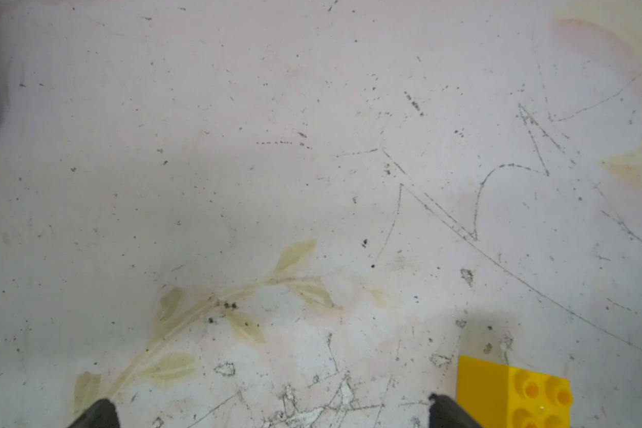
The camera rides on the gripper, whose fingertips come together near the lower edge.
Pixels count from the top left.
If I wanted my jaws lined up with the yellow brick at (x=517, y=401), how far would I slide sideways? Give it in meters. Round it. It's 0.11 meters to the right.
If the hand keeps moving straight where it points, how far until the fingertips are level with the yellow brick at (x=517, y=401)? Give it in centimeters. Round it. Looks like 5 centimeters.
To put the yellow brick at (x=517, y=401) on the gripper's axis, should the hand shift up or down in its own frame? Move down.
